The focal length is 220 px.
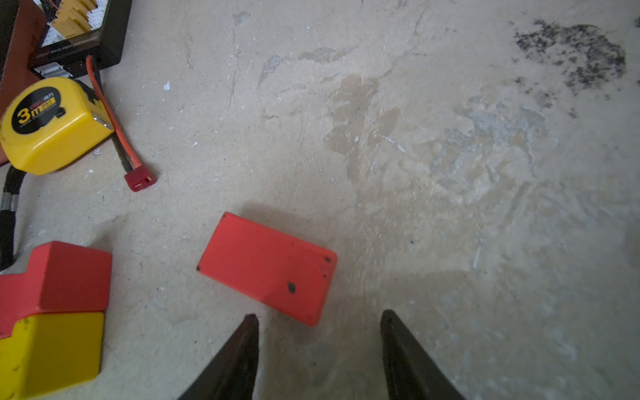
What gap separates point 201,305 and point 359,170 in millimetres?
106

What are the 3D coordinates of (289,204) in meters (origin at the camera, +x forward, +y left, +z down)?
(0.126, 0.017, 0.003)

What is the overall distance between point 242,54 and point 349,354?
0.202 m

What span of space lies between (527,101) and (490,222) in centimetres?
7.4

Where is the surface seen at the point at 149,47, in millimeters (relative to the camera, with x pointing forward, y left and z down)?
(202, 153, -127)

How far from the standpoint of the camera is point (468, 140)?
12.4cm

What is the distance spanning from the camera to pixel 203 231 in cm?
12.8

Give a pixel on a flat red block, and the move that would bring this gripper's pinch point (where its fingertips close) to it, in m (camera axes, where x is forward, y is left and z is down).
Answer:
(267, 268), offset (0.005, 0.022, -0.022)

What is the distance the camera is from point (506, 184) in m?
0.112

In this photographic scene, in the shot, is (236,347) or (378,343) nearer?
(236,347)

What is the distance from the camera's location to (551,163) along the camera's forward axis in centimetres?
11.3

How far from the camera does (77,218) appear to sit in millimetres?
144

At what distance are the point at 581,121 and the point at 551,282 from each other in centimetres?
8.5

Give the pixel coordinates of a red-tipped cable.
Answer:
(140,180)

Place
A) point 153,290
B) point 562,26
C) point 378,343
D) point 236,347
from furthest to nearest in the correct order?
point 562,26
point 153,290
point 378,343
point 236,347

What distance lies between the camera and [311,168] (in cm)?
13.2

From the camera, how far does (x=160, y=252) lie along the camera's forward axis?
12.7 centimetres

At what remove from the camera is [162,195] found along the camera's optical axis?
0.462 ft

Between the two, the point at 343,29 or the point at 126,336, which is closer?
the point at 126,336
